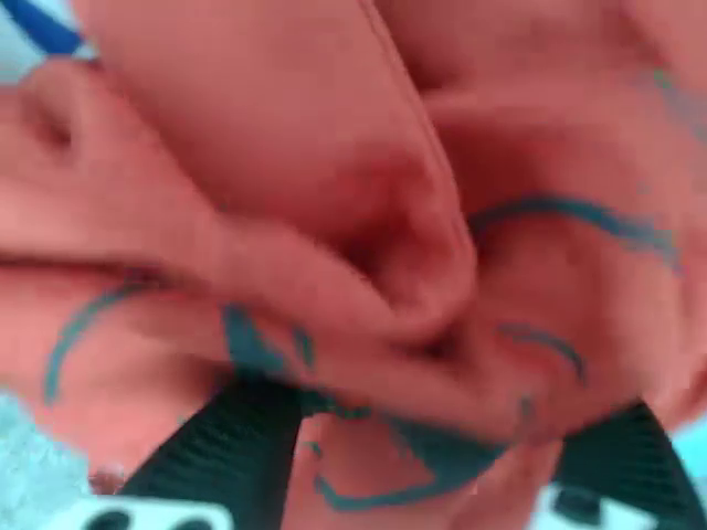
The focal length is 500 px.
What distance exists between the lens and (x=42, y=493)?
0.678 feet

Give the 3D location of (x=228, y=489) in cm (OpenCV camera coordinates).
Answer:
(-2.1, 3.7, 8.4)

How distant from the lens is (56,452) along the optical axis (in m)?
0.201

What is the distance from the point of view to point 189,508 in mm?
75

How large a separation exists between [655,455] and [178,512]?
0.260 feet

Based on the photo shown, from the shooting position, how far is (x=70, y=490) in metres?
0.206

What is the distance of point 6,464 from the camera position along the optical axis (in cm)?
20.3

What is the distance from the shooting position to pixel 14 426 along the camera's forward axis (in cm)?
19.8

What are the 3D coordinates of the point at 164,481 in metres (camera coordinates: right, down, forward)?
(-0.030, 0.035, 0.081)

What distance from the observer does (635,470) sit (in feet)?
0.273

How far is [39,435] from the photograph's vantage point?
0.199 metres

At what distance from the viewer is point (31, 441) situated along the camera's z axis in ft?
0.655

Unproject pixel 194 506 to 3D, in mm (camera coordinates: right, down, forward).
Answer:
(-24, 36, 76)
